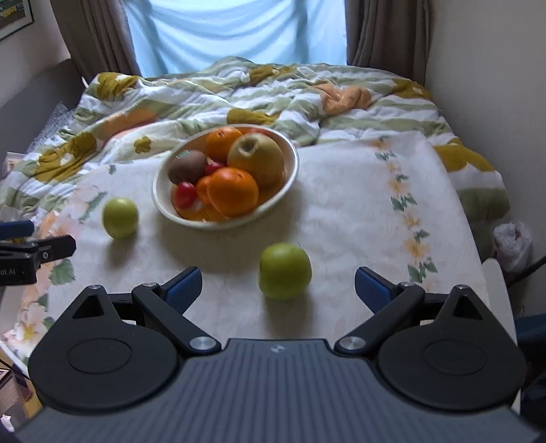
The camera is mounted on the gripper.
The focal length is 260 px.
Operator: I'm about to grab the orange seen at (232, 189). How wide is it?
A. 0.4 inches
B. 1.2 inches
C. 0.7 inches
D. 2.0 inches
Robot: D
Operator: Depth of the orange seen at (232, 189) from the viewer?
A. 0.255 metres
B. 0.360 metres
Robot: A
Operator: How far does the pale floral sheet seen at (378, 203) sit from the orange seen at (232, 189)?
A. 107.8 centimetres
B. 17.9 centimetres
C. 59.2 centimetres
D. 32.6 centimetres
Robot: B
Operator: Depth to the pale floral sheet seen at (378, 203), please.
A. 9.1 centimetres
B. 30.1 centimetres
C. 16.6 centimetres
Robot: B
